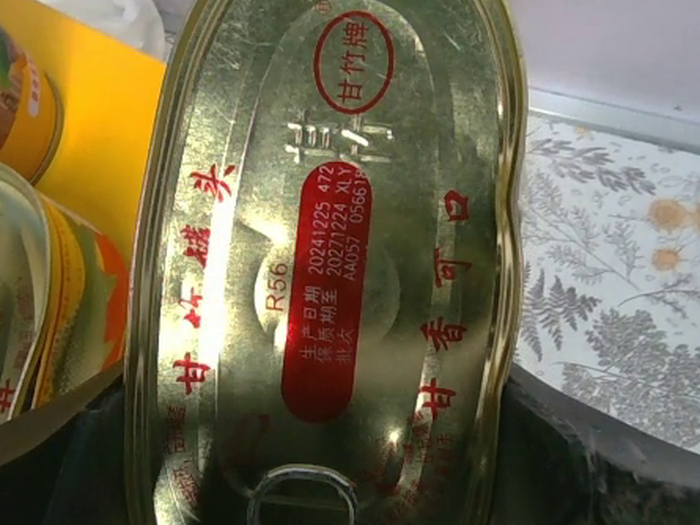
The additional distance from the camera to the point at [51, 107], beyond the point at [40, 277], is 56mm.
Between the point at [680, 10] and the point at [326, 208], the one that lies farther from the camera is the point at [680, 10].
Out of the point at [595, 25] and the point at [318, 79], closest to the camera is the point at [318, 79].
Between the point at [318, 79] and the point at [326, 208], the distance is 23mm.
